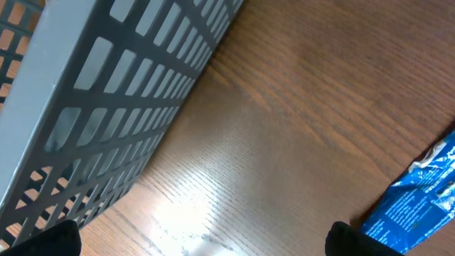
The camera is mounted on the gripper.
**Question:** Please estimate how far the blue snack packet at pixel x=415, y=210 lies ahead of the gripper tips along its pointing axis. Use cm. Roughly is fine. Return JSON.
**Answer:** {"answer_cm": 14}

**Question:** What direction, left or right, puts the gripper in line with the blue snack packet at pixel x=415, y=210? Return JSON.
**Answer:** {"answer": "right"}

